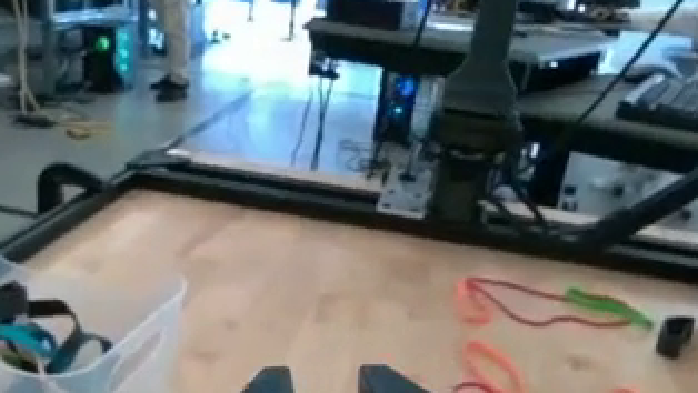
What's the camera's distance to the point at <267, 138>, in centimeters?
I'd say 387.0 cm.
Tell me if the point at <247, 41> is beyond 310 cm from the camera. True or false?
True.
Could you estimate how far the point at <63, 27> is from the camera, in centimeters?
Roughly 455.0 cm.
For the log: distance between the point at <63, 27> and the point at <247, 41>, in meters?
About 1.219 m.
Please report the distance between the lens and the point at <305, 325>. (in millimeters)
Maybe 557 mm.
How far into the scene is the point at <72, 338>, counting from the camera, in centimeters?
It's roughly 41.8 cm from the lens.
